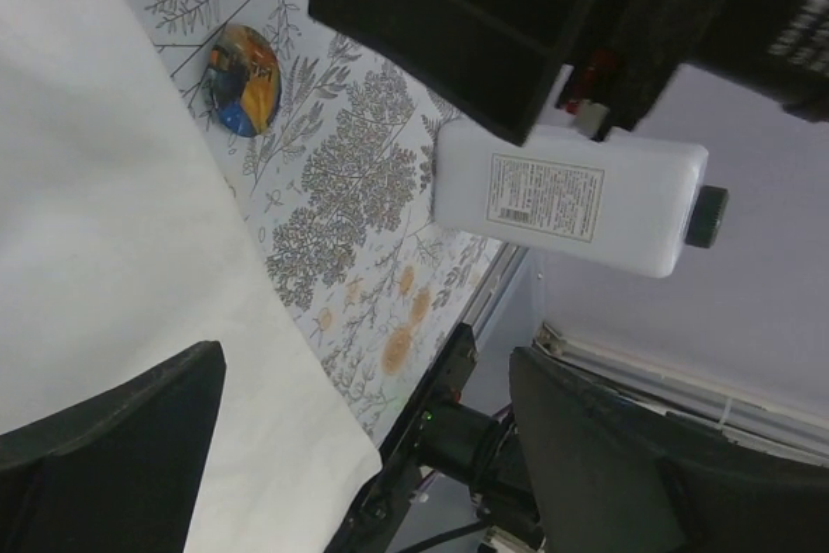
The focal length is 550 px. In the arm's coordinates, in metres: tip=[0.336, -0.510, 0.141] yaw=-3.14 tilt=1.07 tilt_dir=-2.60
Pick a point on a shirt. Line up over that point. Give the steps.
Shirt: pixel (58, 228)
Where the gripper would land: (117, 271)
Error right in the image ≈ -0.018 m
Error up in the image ≈ 0.021 m
Image right, in the arm's axes = (cos(yaw), sin(yaw)) = (cos(-3.14), sin(-3.14)) = (-1.000, -0.002)
Image up, in the arm's axes = (-sin(yaw), cos(yaw)) = (0.002, -1.000)
Move = error right · image right + error up · image up = -0.018 · (-1.000, -0.002) + 0.021 · (0.002, -1.000) = (0.018, -0.021) m
Goal = tip + move = (0.336, -0.510) + (0.018, -0.021) = (0.354, -0.531) m
Length of the move = √(0.018² + (-0.021)²) = 0.028 m
Lined up before the move (within 0.02 m)? 0.028 ≥ 0.02, so no
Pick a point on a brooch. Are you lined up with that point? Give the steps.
Brooch: pixel (243, 59)
Where the gripper would land: (117, 271)
Error right in the image ≈ 0.065 m
Error up in the image ≈ 0.072 m
Image right, in the arm's axes = (cos(yaw), sin(yaw)) = (cos(-3.14), sin(-3.14)) = (-1.000, -0.002)
Image up, in the arm's axes = (-sin(yaw), cos(yaw)) = (0.002, -1.000)
Move = error right · image right + error up · image up = 0.065 · (-1.000, -0.002) + 0.072 · (0.002, -1.000) = (-0.065, -0.072) m
Goal = tip + move = (0.336, -0.510) + (-0.065, -0.072) = (0.271, -0.582) m
Length of the move = √((-0.065)² + (-0.072)²) = 0.097 m
Lined up (within 0.02 m)? 0.097 ≥ 0.02, so no
